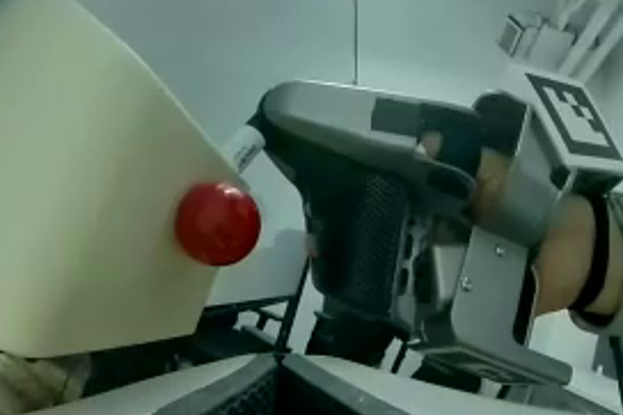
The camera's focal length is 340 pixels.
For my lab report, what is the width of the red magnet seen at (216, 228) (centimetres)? About 3.0 cm, judging by the image.
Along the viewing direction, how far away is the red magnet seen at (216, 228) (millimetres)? Its depth is about 118 mm.
